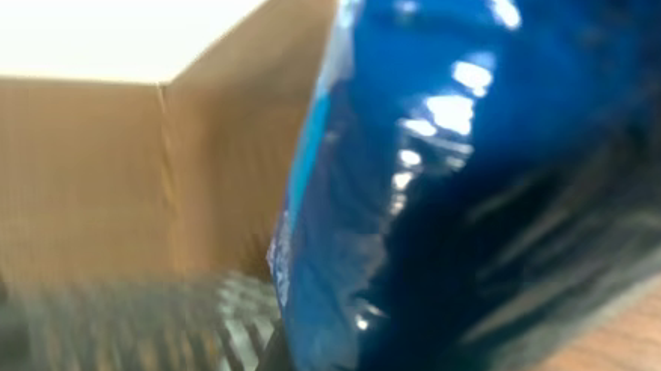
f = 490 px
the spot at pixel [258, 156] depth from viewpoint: 54.1 centimeters
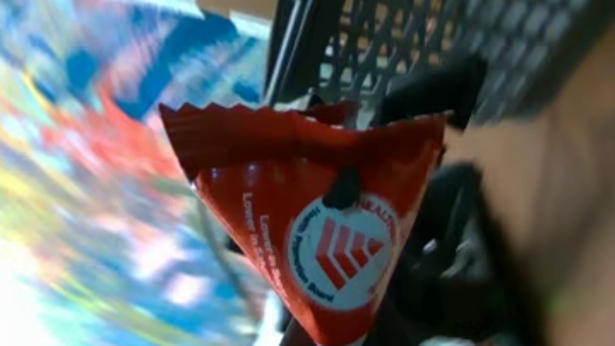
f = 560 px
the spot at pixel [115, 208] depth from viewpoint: 126.4 centimeters
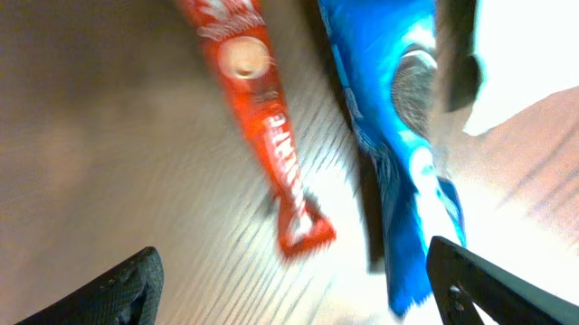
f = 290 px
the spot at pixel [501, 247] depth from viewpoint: 20.6 centimeters
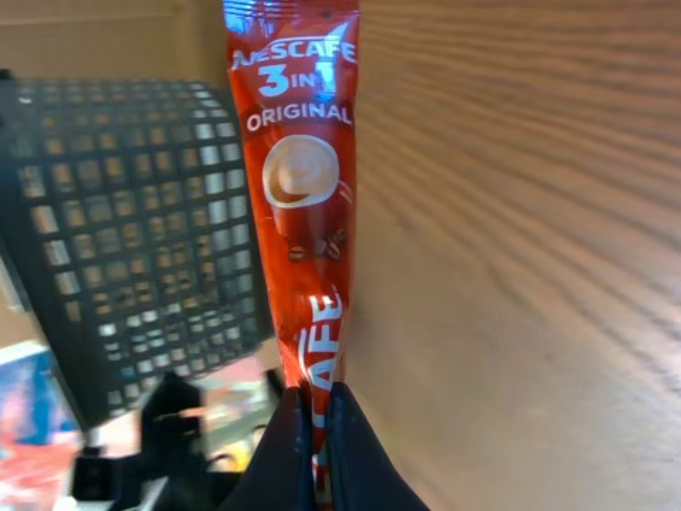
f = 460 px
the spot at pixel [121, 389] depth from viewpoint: 53.5 centimeters
